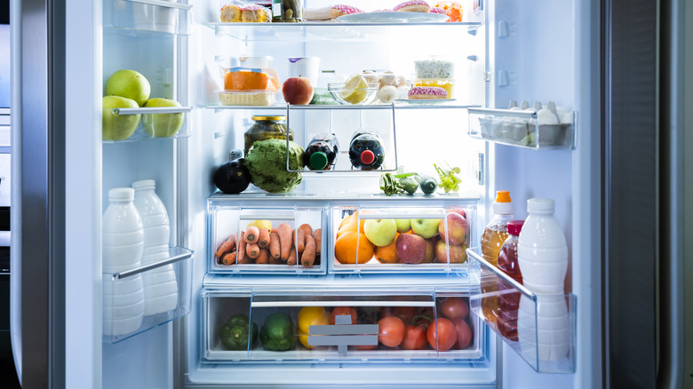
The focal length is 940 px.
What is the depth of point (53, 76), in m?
1.612
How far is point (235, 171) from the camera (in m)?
2.216
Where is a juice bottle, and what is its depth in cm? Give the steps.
Location: (494, 248)
Opposite edges: (486, 317), (502, 190)
Size in pixels = √((502 − 486)² + (317 − 190)²) = 128 px
True size ≈ 25.2 cm
Depth = focal length × true size ÷ size in pixels = 940 × 25.2 ÷ 128 = 185.1 cm
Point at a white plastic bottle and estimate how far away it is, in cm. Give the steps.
Location: (122, 260)
Opposite edges: (122, 187), (122, 333)
Size in pixels = 333 − 187 = 146 px
True size ≈ 27.0 cm
Depth = focal length × true size ÷ size in pixels = 940 × 27.0 ÷ 146 = 173.8 cm
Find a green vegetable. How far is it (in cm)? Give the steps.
Location: (274, 165)
Opposite edges: (246, 155), (302, 176)
Size in pixels = √((302 − 246)² + (176 − 155)²) = 60 px
True size ≈ 13.9 cm
Depth = focal length × true size ÷ size in pixels = 940 × 13.9 ÷ 60 = 217.8 cm
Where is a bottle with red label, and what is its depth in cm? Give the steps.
Location: (514, 273)
Opposite edges: (507, 337), (513, 220)
Size in pixels = √((513 − 507)² + (337 − 220)²) = 117 px
True size ≈ 22.0 cm
Depth = focal length × true size ÷ size in pixels = 940 × 22.0 ÷ 117 = 176.8 cm
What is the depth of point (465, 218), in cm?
218.1
